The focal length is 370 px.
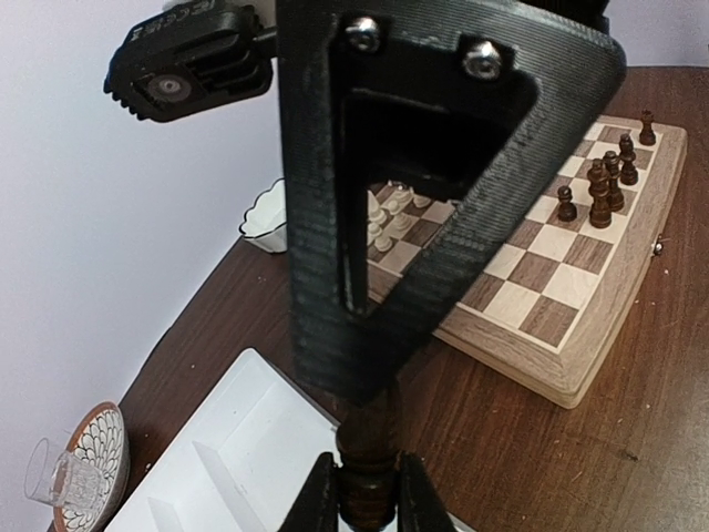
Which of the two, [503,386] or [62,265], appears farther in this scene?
[62,265]

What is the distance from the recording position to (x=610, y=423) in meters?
0.176

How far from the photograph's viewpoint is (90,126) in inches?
16.54

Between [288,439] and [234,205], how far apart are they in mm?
452

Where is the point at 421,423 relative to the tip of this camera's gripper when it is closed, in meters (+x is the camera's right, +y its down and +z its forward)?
(0.038, 0.048, 0.149)

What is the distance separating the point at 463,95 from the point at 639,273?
21.9cm

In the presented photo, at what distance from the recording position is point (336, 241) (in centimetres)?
6.0

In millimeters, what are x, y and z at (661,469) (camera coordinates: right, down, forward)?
(165, 106, 142)

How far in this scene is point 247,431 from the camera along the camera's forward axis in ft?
1.009

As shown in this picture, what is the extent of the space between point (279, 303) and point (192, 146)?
0.334m

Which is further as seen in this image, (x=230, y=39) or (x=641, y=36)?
(x=641, y=36)

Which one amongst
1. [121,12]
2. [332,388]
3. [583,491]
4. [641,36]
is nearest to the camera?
[332,388]

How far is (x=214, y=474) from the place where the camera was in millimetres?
263

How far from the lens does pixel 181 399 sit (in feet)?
1.293

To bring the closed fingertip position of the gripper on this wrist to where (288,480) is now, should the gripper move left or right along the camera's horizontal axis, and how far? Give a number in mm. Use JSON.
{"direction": "left", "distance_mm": 60}

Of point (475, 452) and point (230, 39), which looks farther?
point (475, 452)

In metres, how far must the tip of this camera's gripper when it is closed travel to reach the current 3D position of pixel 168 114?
0.136

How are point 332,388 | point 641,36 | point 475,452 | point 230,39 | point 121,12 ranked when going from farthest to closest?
point 121,12 → point 641,36 → point 475,452 → point 230,39 → point 332,388

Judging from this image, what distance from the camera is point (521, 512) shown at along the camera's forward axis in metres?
0.171

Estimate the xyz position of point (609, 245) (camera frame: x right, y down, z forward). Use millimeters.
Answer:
(173, -23, 224)

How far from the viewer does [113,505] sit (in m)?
0.301

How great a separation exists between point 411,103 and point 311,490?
0.289ft

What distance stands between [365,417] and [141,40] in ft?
0.410

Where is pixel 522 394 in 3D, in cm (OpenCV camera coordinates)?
(10.2, 7.6, 22.0)

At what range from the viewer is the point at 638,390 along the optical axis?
178 millimetres

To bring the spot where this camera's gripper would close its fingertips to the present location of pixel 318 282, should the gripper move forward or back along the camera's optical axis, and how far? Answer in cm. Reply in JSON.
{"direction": "back", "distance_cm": 3.2}

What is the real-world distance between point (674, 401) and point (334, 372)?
22.0cm
